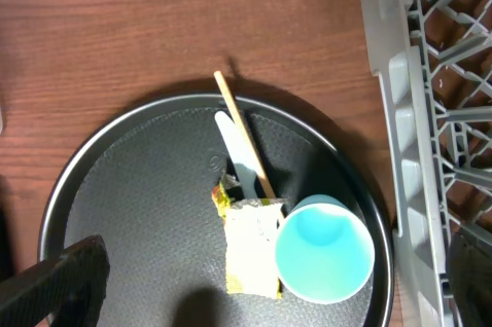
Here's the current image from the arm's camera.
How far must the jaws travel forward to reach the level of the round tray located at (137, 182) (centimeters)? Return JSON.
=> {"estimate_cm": 22.8}
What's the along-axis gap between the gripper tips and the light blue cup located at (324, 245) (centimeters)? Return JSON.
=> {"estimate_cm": 17.8}
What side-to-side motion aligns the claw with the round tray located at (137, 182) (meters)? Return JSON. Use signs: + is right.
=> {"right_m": -0.149}
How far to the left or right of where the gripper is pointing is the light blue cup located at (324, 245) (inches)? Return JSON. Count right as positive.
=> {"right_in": 1.8}
